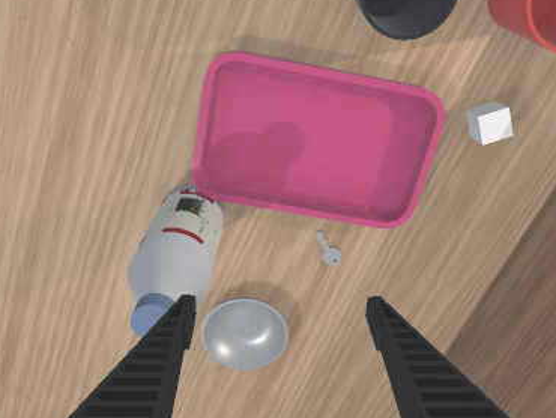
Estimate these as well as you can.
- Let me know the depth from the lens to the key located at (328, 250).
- approx. 19.1 inches
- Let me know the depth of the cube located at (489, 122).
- approx. 16.0 inches
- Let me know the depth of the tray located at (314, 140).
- approx. 17.2 inches
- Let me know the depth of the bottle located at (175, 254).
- approx. 13.5 inches
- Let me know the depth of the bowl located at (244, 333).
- approx. 20.8 inches
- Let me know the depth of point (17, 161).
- approx. 17.4 inches
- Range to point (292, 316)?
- approx. 20.7 inches
